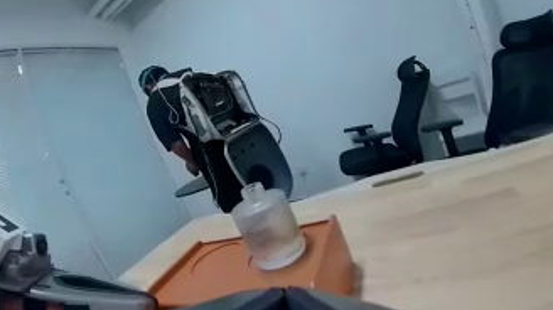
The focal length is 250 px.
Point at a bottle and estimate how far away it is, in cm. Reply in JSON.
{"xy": [267, 223], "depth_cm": 27.3}
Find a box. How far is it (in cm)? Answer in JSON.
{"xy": [245, 268], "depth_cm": 30.6}
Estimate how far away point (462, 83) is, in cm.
169.2
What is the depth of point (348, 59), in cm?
195.0
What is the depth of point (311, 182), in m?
2.32
